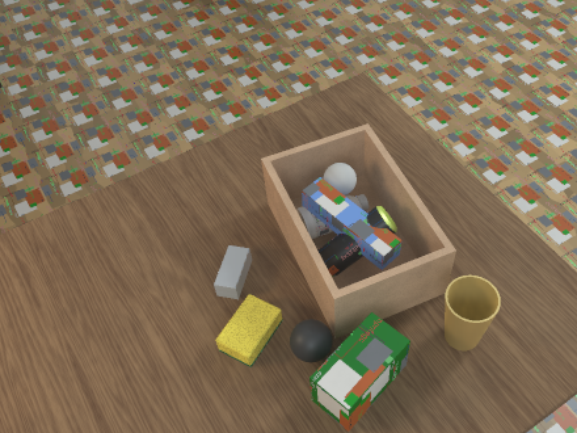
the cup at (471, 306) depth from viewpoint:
96.3 cm
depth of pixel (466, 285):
93.1 cm
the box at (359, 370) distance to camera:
87.3 cm
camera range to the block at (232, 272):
104.4 cm
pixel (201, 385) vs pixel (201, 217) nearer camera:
Pixel (201, 385)
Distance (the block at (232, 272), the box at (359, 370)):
28.2 cm
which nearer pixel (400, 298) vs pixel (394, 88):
Pixel (400, 298)
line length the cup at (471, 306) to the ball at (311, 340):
25.3 cm
